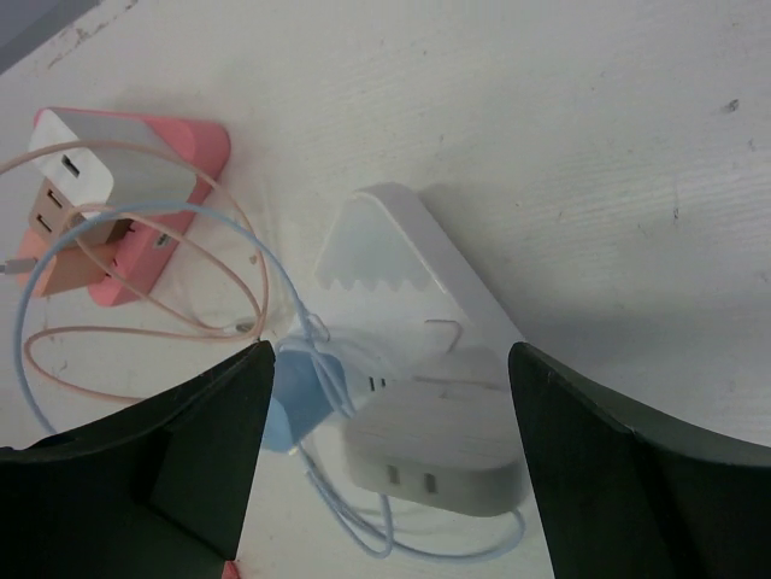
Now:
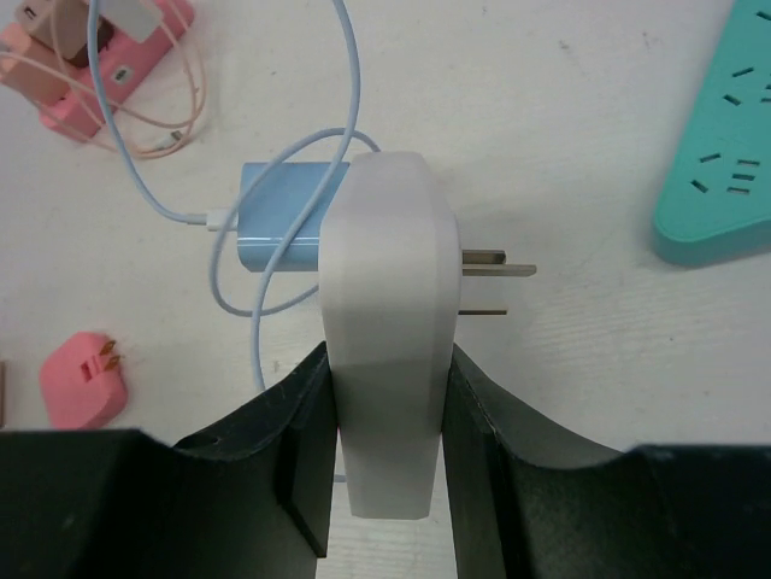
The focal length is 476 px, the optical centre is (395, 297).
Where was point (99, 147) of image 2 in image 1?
[159, 309]
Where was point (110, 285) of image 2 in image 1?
hidden
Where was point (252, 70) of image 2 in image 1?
[321, 246]
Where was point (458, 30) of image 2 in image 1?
[632, 247]
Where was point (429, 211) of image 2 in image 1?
moved
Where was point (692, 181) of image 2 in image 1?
out of view
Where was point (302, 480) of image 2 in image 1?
on the gripper
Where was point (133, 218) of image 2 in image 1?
hidden
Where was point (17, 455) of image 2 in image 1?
on the gripper
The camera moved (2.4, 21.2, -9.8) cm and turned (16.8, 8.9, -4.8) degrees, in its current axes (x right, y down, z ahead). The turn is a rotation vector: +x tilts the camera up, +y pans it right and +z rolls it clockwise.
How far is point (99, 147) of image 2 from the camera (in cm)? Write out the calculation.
Match in image 1: (159, 309)
Lens distortion: small
Without the rotation = (159, 309) rotated by (-16.8, -8.9, 4.8) degrees = (37, 436)
Parallax in y = 436 - 147 = 289 px
Pixels from centre = 436 - 297 = 139 px
Depth = (focal length * move down - pixels from centre * move ahead) / parallax = (476 * 21.2 - 139 * (-9.8)) / 289 = (10091.2 - (-1362.2)) / 289 = 11453.4 / 289 = 39.6 cm
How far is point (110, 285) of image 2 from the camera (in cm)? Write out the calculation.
Match in image 1: hidden, so can't triangulate
Depth: about 35.6 cm
